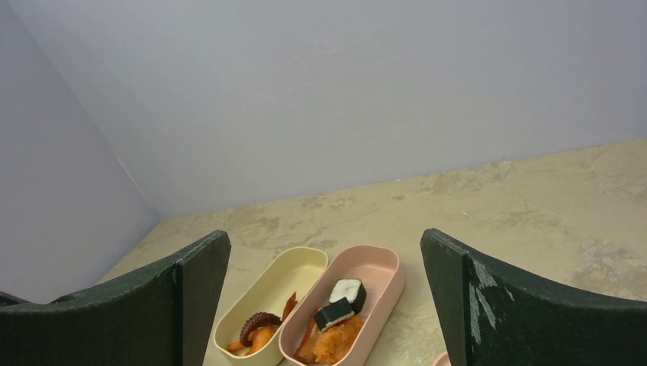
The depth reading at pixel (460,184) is 60.0 cm.
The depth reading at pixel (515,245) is 44.0 cm.
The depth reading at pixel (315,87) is 63.9 cm.
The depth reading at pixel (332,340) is 36.8 cm.
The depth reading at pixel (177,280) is 9.6 cm.
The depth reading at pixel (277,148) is 73.4 cm.
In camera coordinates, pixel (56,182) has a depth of 75.1 cm.
